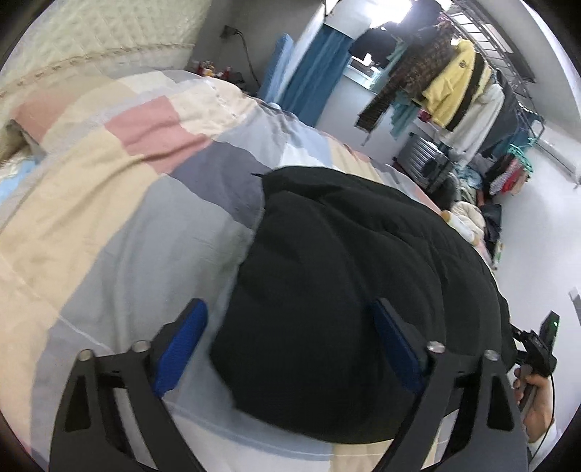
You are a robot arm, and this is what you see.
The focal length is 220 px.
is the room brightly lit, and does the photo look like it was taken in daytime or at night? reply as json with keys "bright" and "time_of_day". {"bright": true, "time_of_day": "daytime"}
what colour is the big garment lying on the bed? the big garment on the bed is black.
Which is the closer of the two, the spot at pixel (405, 110) or the quilt at pixel (108, 218)? the quilt at pixel (108, 218)
Say which is more distant from the camera: the spot at pixel (424, 159) or the spot at pixel (192, 413). the spot at pixel (424, 159)
depth from camera for the spot at pixel (356, 289)
Answer in cm. A rough figure will do. around 12 cm
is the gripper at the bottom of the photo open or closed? it looks open
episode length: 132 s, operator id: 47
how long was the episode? the episode was 132 s long.
